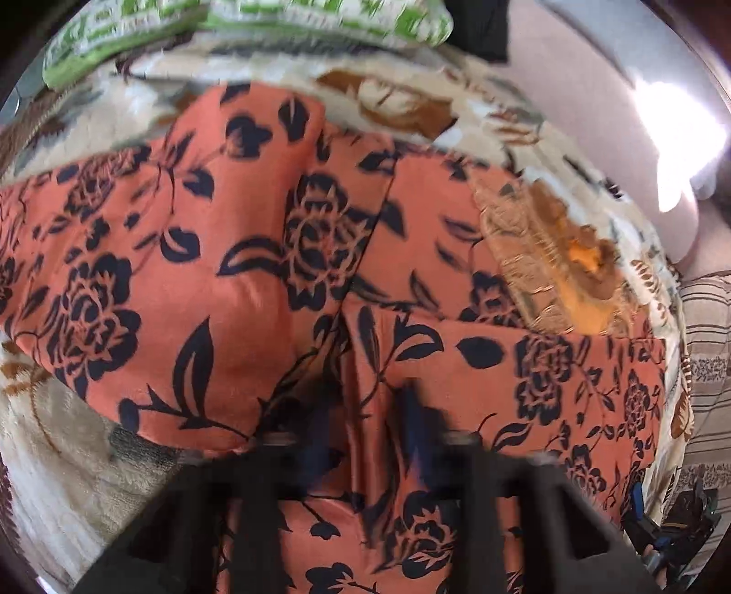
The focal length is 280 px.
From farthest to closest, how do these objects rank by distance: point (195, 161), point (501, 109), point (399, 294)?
point (501, 109) > point (399, 294) > point (195, 161)

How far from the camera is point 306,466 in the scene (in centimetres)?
6.8

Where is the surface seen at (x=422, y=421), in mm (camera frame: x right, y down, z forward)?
(19, 36, 88)

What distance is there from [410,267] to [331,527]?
12.9 cm

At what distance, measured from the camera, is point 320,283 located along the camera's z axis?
120mm

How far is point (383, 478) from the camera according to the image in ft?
0.336

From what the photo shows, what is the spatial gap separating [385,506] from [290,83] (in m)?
0.265

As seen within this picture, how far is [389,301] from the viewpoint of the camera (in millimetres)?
132

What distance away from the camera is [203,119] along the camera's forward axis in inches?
3.60

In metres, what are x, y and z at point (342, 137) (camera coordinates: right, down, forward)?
(-0.014, -0.110, 0.149)

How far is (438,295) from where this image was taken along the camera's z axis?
0.464 ft

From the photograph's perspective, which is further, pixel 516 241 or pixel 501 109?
pixel 501 109

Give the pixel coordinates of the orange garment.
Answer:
(256, 256)

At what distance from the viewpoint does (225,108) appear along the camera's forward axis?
3.49 inches

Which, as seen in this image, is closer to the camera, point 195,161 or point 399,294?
point 195,161

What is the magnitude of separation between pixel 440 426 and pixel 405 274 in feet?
0.260

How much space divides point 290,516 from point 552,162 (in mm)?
399

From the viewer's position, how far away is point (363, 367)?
4.56 inches
